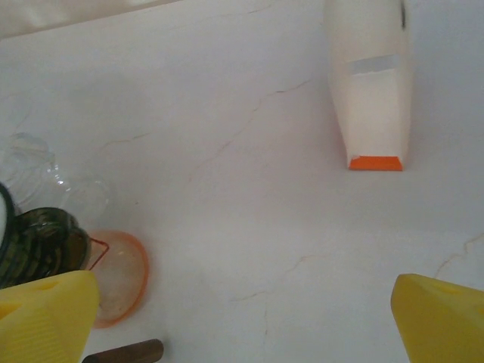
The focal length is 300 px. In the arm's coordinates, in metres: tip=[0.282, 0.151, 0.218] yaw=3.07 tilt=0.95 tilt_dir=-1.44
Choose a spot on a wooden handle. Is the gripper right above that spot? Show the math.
Wooden handle: pixel (145, 352)
Where the gripper would land: (305, 312)
Error right in the picture ≈ -0.137 m
Error up in the picture ≈ -0.032 m
Picture right, in the arm's axes = (cos(yaw), sin(yaw)) = (cos(3.07), sin(3.07)) = (-0.997, 0.072)
Picture up, in the arm's axes = (-sin(yaw), cos(yaw)) = (-0.072, -0.997)
Move = error right × picture right + error up × picture up = -0.137 × (-0.997, 0.072) + (-0.032) × (-0.072, -0.997) = (0.139, 0.022) m
Goal = tip + move = (0.282, 0.151) + (0.139, 0.022) = (0.421, 0.173) m
Distance to move = √(0.139² + 0.022²) = 0.141 m
Lined up (within 0.02 m)? 0.141 ≥ 0.02, so no
